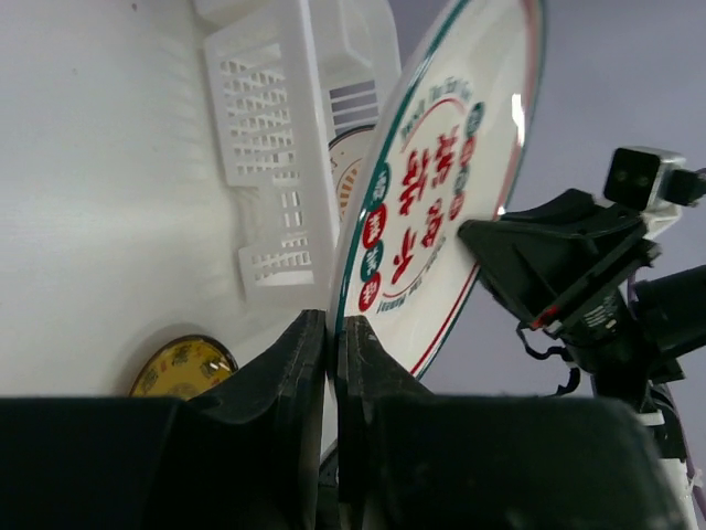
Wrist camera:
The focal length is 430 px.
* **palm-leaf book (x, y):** not in the image
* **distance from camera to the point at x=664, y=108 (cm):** 62.1
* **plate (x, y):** x=441, y=188
